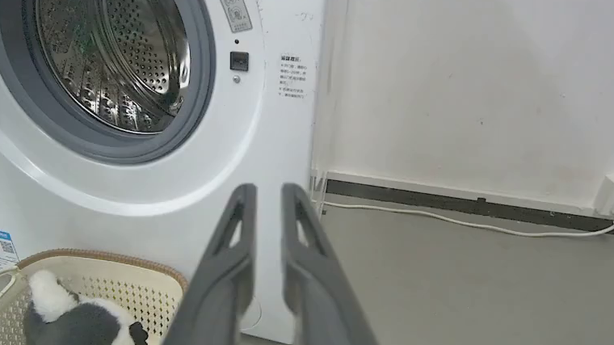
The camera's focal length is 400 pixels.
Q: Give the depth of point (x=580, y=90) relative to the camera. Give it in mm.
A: 914
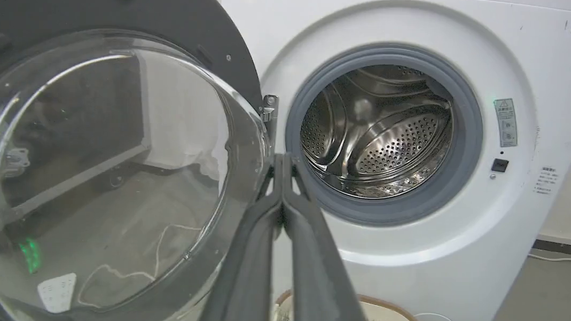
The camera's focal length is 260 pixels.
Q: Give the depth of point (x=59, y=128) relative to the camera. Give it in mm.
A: 204
